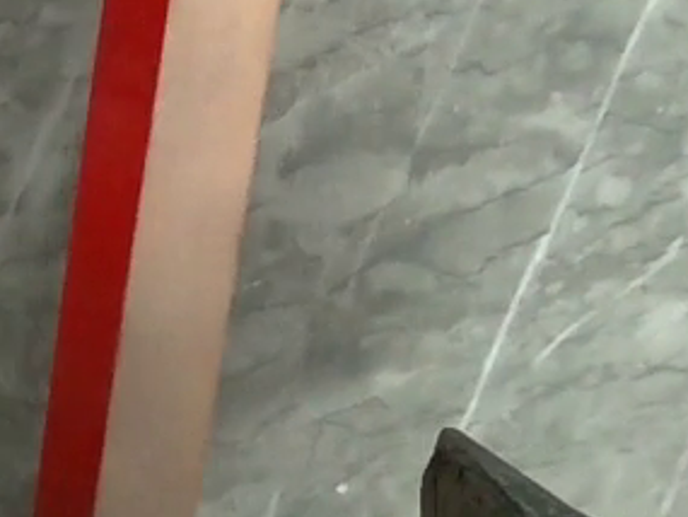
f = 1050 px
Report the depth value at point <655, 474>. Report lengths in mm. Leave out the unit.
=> 259
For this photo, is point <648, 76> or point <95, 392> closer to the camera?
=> point <95, 392>
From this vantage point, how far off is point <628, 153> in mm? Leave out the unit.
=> 224
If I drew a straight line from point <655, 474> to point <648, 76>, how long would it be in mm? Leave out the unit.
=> 97
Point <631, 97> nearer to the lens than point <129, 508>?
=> No
